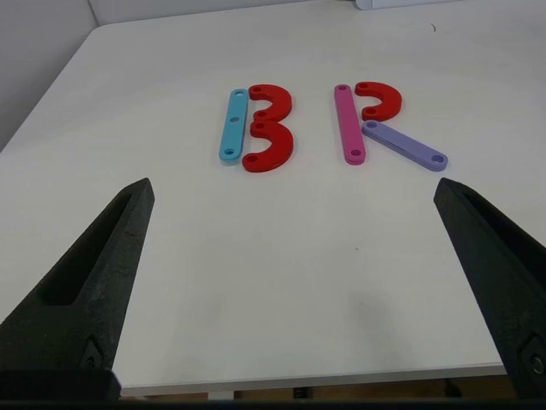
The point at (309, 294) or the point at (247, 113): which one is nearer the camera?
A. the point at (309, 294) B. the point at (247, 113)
A

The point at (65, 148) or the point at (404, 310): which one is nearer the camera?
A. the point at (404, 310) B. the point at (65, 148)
A

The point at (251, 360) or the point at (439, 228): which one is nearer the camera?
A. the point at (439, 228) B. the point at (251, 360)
B

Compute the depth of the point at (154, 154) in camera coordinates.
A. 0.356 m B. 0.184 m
A

